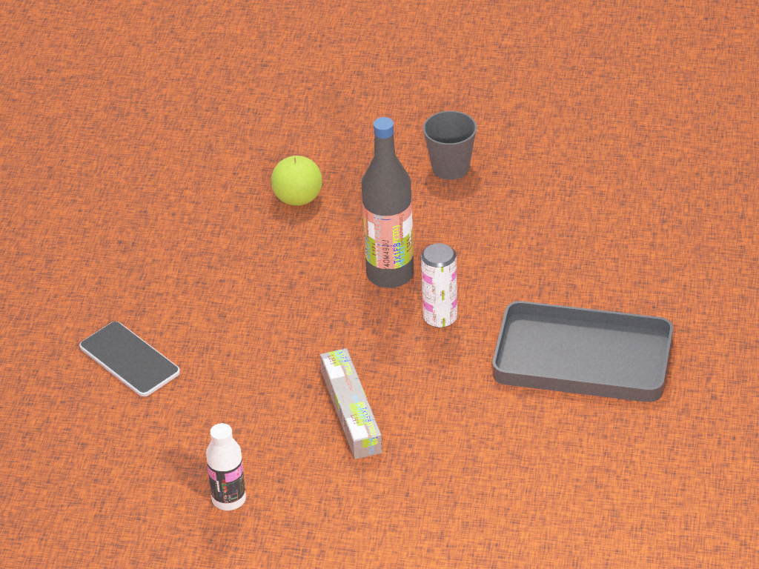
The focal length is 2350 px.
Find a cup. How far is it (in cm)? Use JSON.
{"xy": [450, 143], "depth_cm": 392.1}
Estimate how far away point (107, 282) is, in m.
3.739
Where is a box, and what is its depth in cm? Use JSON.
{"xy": [350, 404], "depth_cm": 346.6}
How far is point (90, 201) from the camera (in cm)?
388.7
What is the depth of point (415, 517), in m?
3.350
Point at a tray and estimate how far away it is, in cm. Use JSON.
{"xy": [583, 351], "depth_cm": 358.1}
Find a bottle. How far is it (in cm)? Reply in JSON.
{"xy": [387, 213], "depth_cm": 360.0}
